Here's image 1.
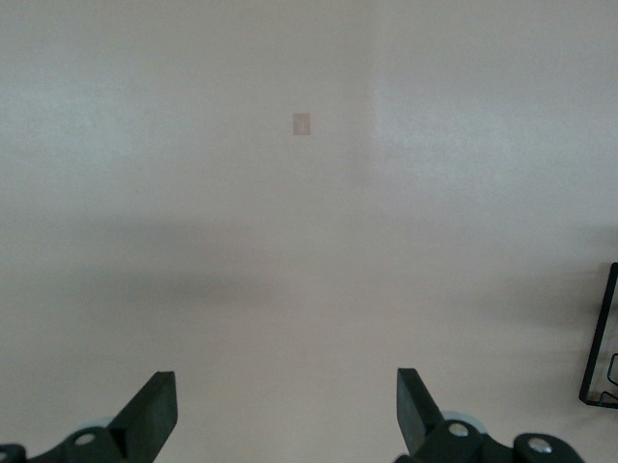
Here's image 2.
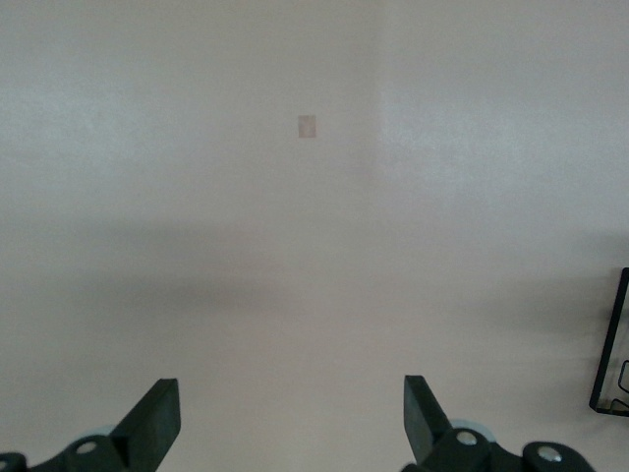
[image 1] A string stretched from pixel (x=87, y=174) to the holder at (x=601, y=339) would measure 0.80m.
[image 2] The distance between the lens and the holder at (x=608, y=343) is 0.57m.
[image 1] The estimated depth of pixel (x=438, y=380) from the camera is 0.58m.
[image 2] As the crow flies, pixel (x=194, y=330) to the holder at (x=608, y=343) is 0.62m.
